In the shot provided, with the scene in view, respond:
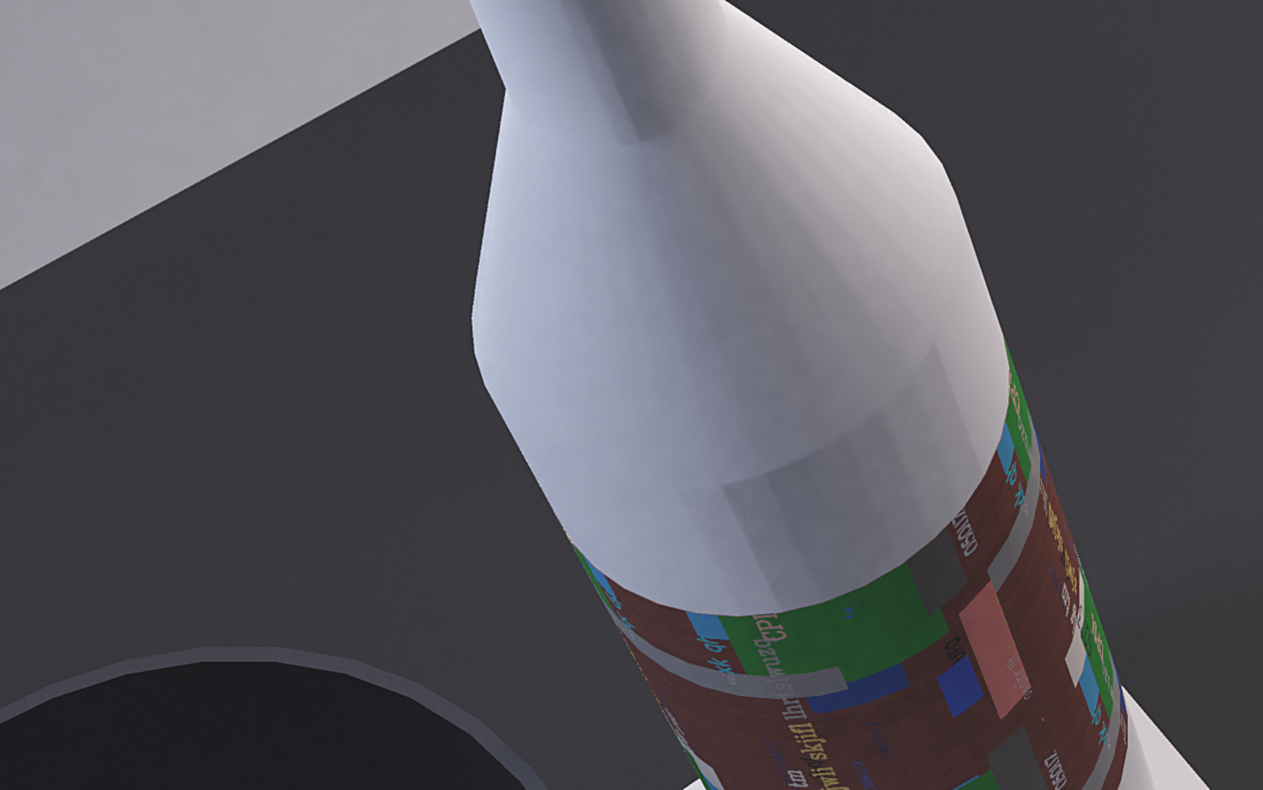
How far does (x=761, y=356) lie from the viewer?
1.632 ft

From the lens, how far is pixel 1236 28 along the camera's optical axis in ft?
2.537

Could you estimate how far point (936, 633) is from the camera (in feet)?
1.809

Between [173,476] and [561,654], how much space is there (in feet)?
0.360

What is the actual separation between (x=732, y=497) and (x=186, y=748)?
18.0 centimetres

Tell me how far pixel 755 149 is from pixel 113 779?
0.230 meters

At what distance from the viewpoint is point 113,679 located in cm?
63.4

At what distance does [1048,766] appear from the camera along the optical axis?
0.598 metres

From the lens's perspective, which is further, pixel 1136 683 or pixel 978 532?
pixel 1136 683

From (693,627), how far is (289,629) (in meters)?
0.224

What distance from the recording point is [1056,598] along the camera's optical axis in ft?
1.899

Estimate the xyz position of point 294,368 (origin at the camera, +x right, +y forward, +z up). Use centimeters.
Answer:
(-7.6, 79.3, 0.6)

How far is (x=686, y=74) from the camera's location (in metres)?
0.476

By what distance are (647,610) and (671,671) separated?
0.020m

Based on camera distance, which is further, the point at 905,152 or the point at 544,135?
the point at 905,152

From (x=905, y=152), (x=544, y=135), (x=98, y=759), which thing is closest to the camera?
(x=544, y=135)

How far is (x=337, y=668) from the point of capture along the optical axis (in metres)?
0.621

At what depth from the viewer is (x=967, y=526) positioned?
54.0cm

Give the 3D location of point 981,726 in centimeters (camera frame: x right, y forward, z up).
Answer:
(5.7, 57.6, -5.4)

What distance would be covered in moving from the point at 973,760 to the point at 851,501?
0.081 m

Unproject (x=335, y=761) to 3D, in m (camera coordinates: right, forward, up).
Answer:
(-0.055, 0.653, -0.068)

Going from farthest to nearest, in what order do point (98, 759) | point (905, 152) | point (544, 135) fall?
point (98, 759) > point (905, 152) > point (544, 135)
